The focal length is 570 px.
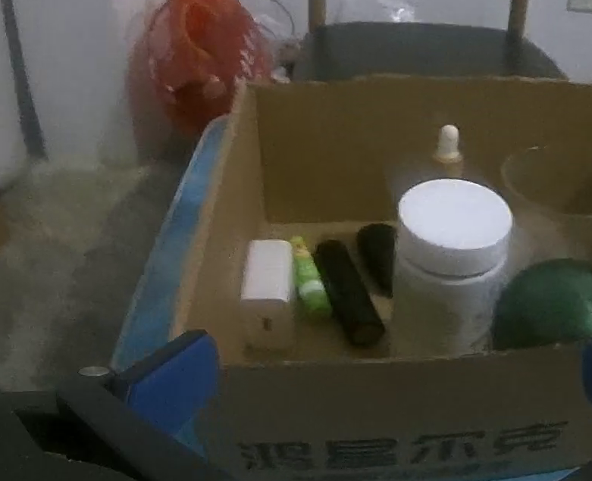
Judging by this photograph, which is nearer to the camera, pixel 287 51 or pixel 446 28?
pixel 446 28

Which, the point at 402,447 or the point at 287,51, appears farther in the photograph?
the point at 287,51

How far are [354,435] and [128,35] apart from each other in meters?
1.176

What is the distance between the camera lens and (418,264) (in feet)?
0.826

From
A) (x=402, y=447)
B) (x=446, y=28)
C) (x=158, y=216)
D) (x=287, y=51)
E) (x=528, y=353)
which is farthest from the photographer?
(x=287, y=51)

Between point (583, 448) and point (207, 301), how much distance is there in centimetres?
19.2

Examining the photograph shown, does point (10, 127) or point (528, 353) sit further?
point (10, 127)

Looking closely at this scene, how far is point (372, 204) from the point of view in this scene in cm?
40.9

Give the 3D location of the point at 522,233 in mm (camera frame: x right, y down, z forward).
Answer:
(132, -3, 318)

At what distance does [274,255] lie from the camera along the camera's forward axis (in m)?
0.343

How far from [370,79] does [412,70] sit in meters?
0.447

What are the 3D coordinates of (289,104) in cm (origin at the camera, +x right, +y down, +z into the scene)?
(-0.5, -8.8, 36.9)

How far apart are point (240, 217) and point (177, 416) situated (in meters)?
0.215

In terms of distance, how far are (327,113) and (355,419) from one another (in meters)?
0.218

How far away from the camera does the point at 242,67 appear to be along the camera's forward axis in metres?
1.190

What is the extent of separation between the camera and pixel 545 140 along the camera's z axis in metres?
0.373

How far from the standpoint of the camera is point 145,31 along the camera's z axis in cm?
122.2

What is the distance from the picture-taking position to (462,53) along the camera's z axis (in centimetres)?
81.9

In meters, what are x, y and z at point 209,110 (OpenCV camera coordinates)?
(-0.187, -0.269, 1.178)

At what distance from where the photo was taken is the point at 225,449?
23.5cm

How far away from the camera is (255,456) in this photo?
9.33 inches

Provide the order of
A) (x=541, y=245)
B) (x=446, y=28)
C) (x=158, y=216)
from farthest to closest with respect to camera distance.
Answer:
(x=158, y=216), (x=446, y=28), (x=541, y=245)

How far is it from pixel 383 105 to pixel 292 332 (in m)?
0.156
